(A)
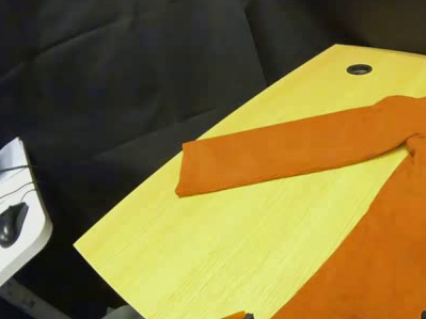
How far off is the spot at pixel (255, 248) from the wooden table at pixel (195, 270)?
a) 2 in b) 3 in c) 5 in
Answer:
b
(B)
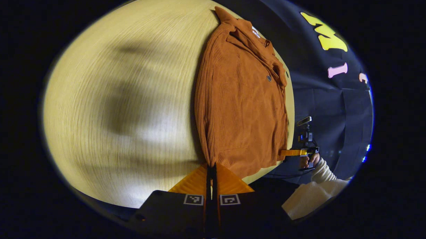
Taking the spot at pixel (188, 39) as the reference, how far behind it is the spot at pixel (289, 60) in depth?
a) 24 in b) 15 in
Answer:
b
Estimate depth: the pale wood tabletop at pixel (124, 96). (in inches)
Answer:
3 in
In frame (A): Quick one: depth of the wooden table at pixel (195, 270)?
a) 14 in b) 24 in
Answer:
a
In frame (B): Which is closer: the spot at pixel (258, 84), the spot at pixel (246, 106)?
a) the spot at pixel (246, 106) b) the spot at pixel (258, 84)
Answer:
a
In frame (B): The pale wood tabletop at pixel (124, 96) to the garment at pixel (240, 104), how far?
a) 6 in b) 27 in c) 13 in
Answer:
a
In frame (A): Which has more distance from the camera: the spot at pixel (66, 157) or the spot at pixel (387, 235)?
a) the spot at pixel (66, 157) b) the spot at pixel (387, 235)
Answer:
a
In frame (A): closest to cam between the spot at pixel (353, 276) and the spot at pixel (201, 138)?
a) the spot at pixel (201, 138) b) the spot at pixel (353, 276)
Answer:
b
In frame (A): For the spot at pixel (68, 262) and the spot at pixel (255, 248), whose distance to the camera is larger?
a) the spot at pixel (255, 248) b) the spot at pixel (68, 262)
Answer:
b
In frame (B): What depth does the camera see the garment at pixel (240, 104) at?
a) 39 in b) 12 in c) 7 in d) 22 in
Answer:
c
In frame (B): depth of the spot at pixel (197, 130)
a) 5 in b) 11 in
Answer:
a
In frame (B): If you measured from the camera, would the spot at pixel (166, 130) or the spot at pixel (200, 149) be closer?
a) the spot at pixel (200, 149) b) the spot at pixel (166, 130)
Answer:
b
